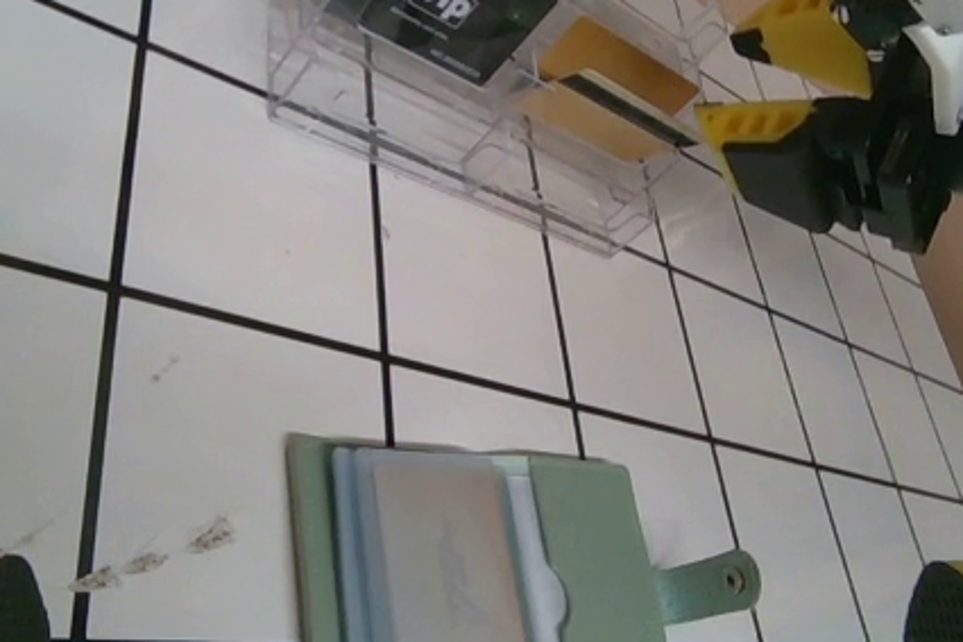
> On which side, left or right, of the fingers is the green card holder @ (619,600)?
right
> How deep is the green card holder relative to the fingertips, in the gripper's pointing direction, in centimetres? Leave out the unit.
17.9
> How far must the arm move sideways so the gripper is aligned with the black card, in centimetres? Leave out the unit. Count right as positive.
-0.8
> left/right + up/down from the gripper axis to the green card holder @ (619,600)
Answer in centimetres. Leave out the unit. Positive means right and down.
5.7, 18.7
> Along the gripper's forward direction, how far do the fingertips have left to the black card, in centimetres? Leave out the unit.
31.0
